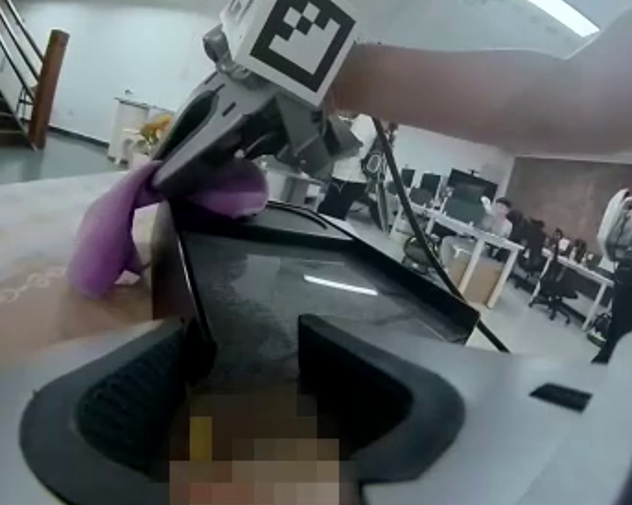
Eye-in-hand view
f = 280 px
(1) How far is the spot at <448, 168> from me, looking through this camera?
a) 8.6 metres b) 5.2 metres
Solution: b) 5.2 metres
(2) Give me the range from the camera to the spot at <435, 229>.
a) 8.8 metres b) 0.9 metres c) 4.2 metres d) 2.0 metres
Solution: c) 4.2 metres
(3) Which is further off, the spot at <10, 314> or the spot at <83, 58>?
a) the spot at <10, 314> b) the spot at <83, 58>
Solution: b) the spot at <83, 58>
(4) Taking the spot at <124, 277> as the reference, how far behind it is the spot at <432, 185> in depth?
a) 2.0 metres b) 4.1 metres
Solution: b) 4.1 metres
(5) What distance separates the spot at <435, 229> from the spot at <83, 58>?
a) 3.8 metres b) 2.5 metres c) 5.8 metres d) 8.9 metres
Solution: c) 5.8 metres
